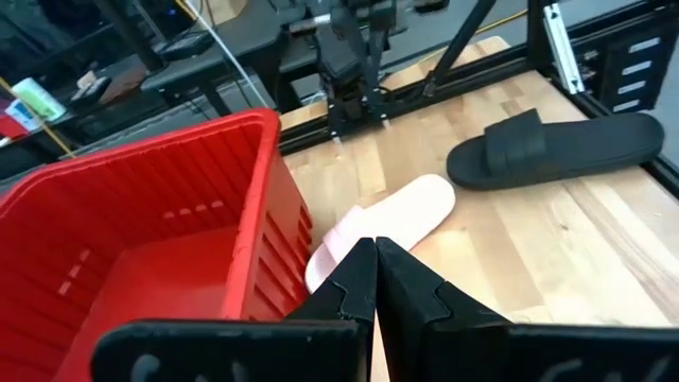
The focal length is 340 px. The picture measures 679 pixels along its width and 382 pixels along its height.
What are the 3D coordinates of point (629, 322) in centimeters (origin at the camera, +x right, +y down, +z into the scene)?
(29.0, 12.9, 34.2)

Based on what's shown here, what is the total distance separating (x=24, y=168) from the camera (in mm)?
3520

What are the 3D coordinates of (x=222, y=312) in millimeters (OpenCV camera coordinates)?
(-94, 93, 268)

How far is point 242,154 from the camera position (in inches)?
20.59

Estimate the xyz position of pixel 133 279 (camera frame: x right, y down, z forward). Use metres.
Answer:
(-0.380, 0.155, 0.618)

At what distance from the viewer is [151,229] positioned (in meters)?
0.645

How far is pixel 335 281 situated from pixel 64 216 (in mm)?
695

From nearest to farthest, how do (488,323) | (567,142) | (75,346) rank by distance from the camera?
(488,323), (567,142), (75,346)

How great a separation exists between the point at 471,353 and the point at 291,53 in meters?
1.050

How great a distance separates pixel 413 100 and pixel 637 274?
0.470 metres

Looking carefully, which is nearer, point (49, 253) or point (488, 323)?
point (488, 323)

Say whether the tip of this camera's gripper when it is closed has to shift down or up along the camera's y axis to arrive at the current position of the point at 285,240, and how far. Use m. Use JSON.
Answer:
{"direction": "down", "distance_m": 0.041}

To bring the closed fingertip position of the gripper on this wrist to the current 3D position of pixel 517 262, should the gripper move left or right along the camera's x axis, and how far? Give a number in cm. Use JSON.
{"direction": "right", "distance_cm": 20.7}

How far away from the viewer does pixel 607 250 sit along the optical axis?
0.395 m

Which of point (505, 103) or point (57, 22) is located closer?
point (505, 103)

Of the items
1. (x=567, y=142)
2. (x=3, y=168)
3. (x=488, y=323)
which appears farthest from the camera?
(x=3, y=168)

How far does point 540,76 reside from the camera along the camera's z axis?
642 millimetres

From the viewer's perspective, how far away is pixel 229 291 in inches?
11.15

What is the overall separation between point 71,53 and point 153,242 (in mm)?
3524

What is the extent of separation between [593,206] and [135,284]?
72.9 cm

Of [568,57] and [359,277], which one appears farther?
[568,57]

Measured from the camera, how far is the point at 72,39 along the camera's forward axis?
3.115 metres

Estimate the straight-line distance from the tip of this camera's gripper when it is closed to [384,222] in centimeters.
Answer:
39.9

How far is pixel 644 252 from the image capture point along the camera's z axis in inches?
14.97

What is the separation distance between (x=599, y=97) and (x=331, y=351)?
0.874 m

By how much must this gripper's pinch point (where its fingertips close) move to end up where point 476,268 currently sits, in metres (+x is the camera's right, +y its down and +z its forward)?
(0.161, 0.076, 0.326)

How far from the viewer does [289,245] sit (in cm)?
45.2
